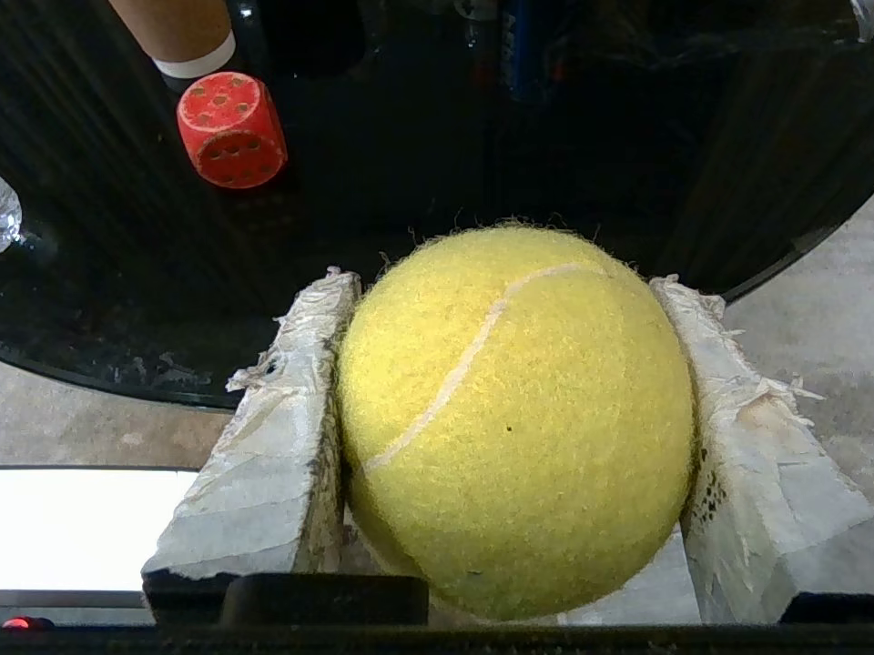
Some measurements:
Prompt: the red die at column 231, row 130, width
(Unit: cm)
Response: approx. 5.5 centimetres

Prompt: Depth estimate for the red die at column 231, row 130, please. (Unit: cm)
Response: approx. 31.8 centimetres

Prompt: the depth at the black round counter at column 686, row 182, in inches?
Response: approx. 13.9 inches

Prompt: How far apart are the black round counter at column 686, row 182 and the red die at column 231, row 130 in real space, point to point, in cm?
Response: approx. 26.6 centimetres

